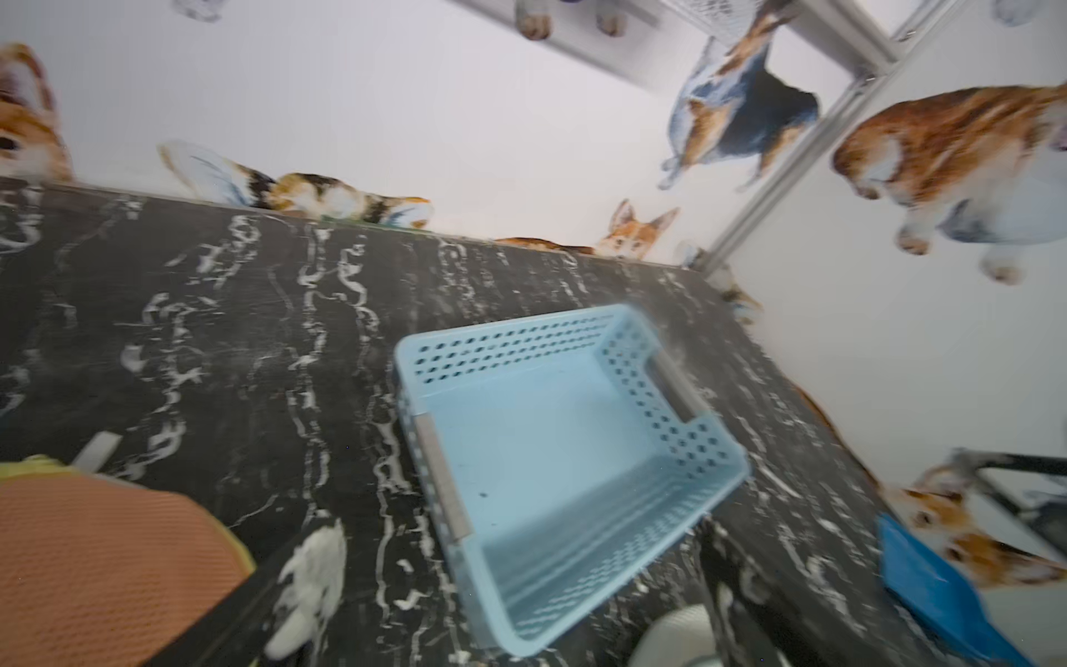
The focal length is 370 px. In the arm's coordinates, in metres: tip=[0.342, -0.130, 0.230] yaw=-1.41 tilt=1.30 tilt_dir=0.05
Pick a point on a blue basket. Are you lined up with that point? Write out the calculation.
Blue basket: at (576, 454)
Where the gripper would land if lowered vertically: (386, 658)
Offset right in the image ≈ 0.153 m
Offset up in the image ≈ 0.161 m
Image right, in the arm's axes = (cos(yaw), sin(yaw)) = (cos(-1.41), sin(-1.41)) = (0.160, -0.987)
Image up, in the arm's axes = (-sin(yaw), cos(yaw)) = (0.987, 0.160)
Move = offset right × image right + offset up × image up = 0.153 × (0.160, -0.987) + 0.161 × (0.987, 0.160) = (0.183, -0.125) m
Target = tip + move = (0.342, -0.130) + (0.183, -0.125) = (0.525, -0.255) m
Length of the move = √(0.183² + (-0.125)²) = 0.222 m
Lined up (within 0.02 m)? 0.222 ≥ 0.02, so no
